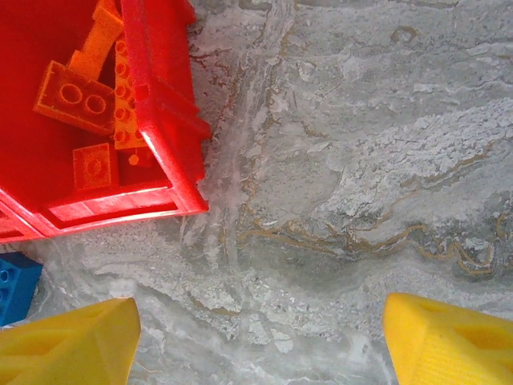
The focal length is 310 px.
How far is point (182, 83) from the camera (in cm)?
20.6
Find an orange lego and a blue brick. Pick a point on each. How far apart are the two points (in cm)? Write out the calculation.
Orange lego: pixel (94, 162), depth ≈ 22.9 cm
Blue brick: pixel (20, 272), depth ≈ 24.0 cm
Difference in the image plane ≈ 10.5 cm
Depth difference = 24.0 - 22.9 = 1.1 cm
Distance = √(difference in the image plane² + depth difference²) = √(10.5² + 1.1²) = 10.6 cm
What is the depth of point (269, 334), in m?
0.202
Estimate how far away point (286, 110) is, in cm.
21.0
